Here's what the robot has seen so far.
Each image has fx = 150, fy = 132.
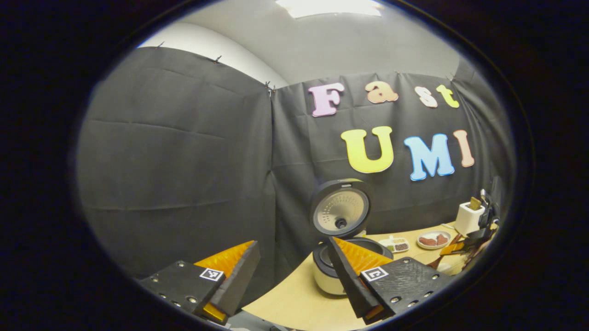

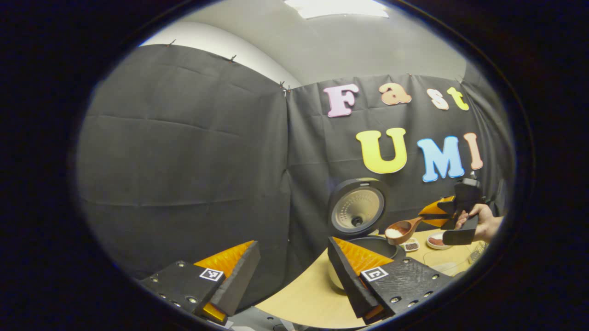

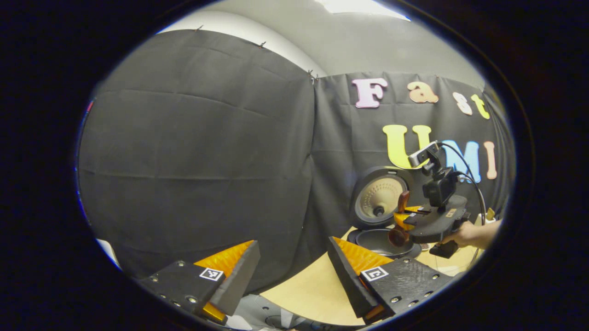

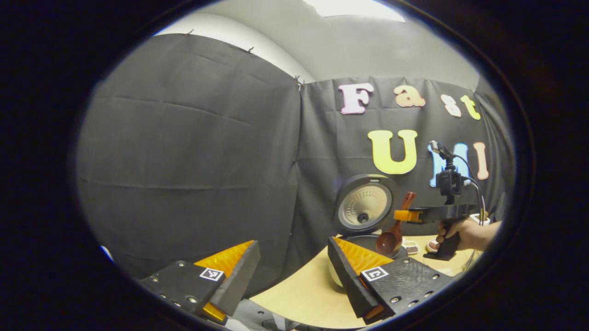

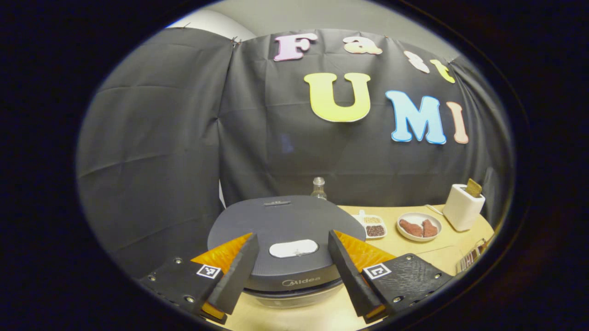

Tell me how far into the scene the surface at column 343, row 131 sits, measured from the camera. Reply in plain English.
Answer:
From the lens, the surface at column 343, row 131 is about 65.4 cm away.
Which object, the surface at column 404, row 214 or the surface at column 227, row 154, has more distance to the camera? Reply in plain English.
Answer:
Between the surface at column 404, row 214 and the surface at column 227, row 154, the more distant from the lens is the surface at column 227, row 154.
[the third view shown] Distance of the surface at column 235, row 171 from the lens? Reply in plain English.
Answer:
The distance from the camera to the surface at column 235, row 171 is 68.4 cm.
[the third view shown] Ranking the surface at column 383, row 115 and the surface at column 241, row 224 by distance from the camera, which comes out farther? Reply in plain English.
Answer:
Of the two, the surface at column 383, row 115 and the surface at column 241, row 224, the farther is the surface at column 383, row 115.
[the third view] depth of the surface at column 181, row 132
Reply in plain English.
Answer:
Relative to the camera, the surface at column 181, row 132 sits at a depth of 46.4 cm.
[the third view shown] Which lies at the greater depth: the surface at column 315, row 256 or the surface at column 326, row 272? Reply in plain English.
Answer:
Seen from the camera, of the surface at column 315, row 256 and the surface at column 326, row 272 the further one is the surface at column 315, row 256.
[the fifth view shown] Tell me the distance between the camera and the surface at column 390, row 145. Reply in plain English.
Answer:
The photo places the surface at column 390, row 145 at a depth of 60.5 cm.
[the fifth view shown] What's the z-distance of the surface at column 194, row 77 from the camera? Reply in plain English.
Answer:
Looking through the camera, the surface at column 194, row 77 is about 55.4 cm away.
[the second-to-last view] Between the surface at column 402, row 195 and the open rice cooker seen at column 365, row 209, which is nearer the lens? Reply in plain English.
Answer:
Weighing the open rice cooker seen at column 365, row 209 against the surface at column 402, row 195 for camera distance, the nearer is the open rice cooker seen at column 365, row 209.
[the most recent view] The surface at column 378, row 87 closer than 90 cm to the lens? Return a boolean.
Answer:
True
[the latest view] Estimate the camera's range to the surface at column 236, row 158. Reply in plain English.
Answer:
The surface at column 236, row 158 appears at a camera distance of 79.4 cm.
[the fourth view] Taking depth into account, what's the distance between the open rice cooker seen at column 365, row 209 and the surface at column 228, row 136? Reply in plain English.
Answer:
Straight-line distance, the open rice cooker seen at column 365, row 209 to the surface at column 228, row 136: 76.0 cm.
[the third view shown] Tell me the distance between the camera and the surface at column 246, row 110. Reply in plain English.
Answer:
Looking through the camera, the surface at column 246, row 110 is about 72.4 cm away.
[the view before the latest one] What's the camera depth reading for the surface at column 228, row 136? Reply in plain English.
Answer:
Relative to the camera, the surface at column 228, row 136 sits at a depth of 70.9 cm.
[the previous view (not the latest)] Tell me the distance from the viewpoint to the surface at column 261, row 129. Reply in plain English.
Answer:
The estimated depth of the surface at column 261, row 129 from the camera is 90.4 cm.
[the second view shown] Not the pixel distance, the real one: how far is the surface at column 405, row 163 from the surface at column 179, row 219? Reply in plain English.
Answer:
The distance separating the surface at column 405, row 163 and the surface at column 179, row 219 is roughly 129.5 cm.
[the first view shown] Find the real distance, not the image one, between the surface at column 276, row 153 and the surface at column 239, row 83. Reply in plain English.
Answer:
Measured point to point, the surface at column 276, row 153 and the surface at column 239, row 83 are 73.8 cm apart.
